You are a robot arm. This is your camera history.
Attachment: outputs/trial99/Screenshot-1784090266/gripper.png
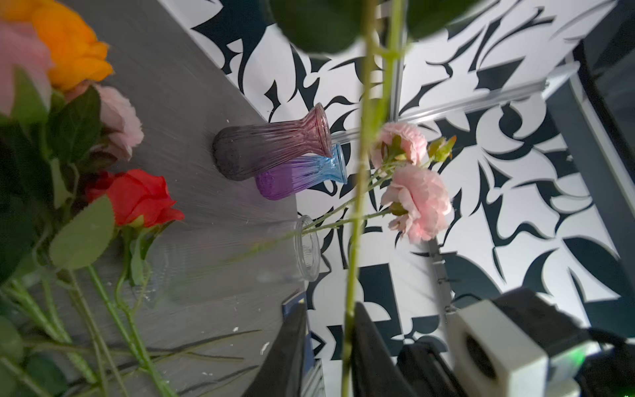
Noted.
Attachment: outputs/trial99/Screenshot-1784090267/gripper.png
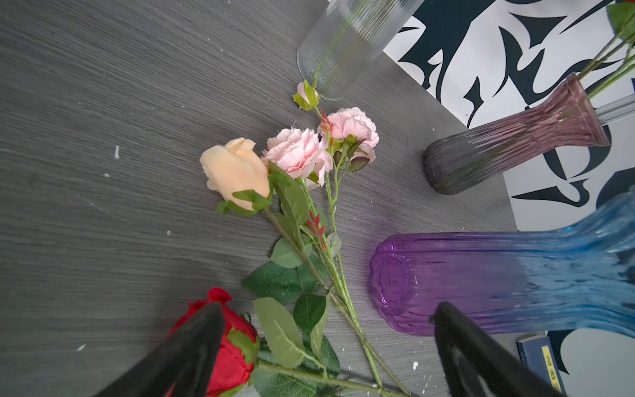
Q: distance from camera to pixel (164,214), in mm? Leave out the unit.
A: 173
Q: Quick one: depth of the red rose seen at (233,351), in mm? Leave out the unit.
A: 137
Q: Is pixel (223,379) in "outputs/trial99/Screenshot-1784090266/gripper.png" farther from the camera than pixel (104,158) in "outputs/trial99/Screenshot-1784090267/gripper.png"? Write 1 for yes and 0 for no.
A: 1
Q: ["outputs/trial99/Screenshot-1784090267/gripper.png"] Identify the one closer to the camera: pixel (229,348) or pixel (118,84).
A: pixel (229,348)
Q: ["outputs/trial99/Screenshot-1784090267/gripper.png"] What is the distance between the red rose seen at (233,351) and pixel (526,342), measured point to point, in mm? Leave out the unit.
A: 585
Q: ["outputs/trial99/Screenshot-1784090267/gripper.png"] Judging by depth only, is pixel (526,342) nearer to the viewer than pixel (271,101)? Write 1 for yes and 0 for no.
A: 0
